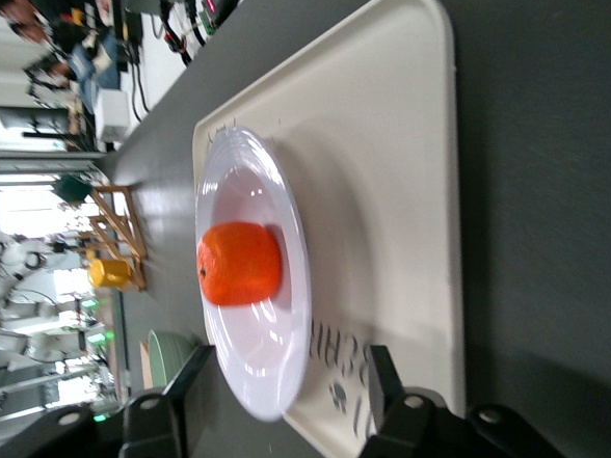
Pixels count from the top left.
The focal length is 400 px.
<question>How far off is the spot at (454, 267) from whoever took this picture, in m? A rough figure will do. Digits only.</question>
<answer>0.18</answer>
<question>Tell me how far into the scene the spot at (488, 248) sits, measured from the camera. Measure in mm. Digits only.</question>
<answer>164</answer>
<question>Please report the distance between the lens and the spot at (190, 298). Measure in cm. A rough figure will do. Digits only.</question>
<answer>60</answer>
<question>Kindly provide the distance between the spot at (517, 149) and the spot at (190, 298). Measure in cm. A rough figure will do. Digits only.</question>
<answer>53</answer>
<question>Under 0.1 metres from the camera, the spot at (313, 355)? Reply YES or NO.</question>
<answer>NO</answer>
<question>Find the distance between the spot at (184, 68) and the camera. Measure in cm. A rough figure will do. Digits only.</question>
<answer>59</answer>
